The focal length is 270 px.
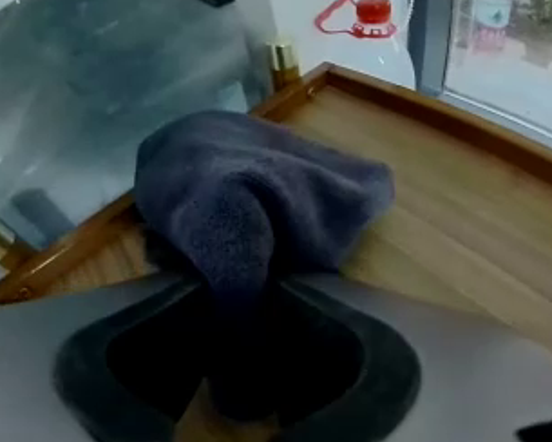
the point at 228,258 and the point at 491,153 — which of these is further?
the point at 491,153

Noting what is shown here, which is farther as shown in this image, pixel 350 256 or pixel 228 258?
pixel 350 256

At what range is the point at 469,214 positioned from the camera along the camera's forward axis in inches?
5.01

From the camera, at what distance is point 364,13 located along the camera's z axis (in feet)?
0.610

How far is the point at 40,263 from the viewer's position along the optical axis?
128 millimetres

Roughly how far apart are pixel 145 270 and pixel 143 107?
0.348ft

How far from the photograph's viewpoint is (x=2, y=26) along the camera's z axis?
0.247ft

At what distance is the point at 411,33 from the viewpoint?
1.027 feet

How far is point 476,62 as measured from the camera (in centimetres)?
49.5

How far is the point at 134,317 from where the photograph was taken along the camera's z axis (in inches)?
2.80

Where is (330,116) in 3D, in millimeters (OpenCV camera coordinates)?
(39, -69, 176)

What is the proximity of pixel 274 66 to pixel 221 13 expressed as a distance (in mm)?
55

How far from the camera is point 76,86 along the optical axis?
123 millimetres

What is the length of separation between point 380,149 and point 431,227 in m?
0.055

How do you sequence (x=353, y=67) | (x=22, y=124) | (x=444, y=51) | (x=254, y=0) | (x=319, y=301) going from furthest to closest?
(x=444, y=51) > (x=353, y=67) > (x=254, y=0) > (x=22, y=124) > (x=319, y=301)

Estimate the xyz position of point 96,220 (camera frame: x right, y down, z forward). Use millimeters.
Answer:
(-102, 5, 142)

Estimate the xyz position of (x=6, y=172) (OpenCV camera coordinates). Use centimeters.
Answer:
(-16.9, -1.7, 12.5)

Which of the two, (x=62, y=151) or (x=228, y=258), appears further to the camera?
(x=62, y=151)

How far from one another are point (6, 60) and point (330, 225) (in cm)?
18.9

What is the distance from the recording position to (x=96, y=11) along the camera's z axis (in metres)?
0.102

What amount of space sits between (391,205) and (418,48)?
344mm

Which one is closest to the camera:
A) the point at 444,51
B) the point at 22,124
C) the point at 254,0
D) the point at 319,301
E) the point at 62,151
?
the point at 319,301

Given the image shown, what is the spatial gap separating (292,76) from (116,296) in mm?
177
